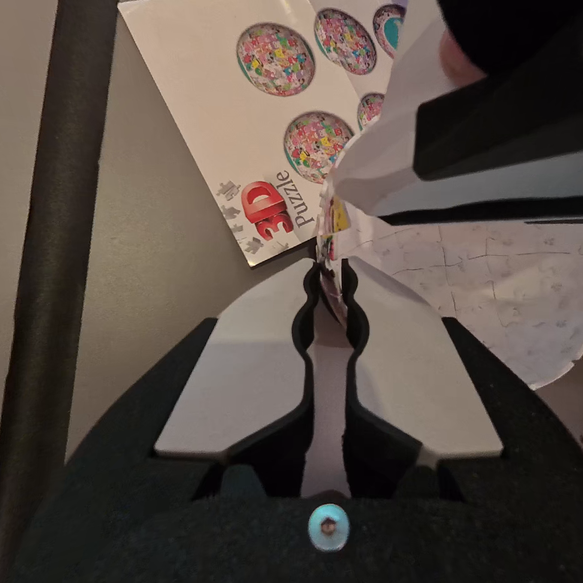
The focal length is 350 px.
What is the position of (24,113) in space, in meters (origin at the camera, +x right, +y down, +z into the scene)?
(-0.117, -0.081, 0.172)

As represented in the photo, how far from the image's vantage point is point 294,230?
20.0 centimetres

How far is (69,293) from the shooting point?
170 mm

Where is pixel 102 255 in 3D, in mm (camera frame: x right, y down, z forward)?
(-86, -17, 175)

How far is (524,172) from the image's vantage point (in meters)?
0.055

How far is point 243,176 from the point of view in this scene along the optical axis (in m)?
0.195

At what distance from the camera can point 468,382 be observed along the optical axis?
72mm

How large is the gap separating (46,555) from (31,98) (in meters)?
0.191

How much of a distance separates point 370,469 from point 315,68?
0.799 feet

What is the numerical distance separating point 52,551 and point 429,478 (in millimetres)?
58

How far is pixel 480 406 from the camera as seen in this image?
6.6 centimetres

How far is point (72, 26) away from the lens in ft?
0.591

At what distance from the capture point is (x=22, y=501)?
0.525 feet

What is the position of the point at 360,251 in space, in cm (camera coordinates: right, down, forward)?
(4.4, -2.4, 20.1)

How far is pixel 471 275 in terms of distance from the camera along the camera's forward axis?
0.190 metres

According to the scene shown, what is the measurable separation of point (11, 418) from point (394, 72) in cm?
19.3
